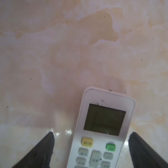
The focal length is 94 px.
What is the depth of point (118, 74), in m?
0.103
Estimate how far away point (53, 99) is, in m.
0.101
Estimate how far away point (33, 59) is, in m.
0.093
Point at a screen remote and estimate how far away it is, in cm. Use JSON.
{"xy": [106, 116], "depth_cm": 9.3}
